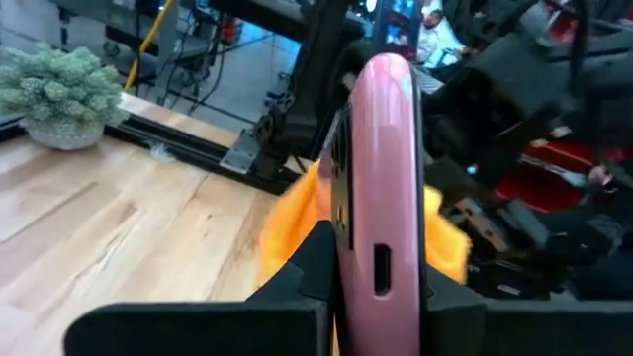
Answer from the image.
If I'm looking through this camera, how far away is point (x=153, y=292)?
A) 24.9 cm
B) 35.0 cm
B

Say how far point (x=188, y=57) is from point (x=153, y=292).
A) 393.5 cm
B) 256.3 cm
B

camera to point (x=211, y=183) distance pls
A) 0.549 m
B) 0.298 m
A

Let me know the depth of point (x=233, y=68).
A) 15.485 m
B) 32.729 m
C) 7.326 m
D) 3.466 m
D

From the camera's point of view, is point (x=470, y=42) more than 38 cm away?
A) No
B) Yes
A

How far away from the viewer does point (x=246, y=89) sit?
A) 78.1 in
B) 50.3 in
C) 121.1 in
C

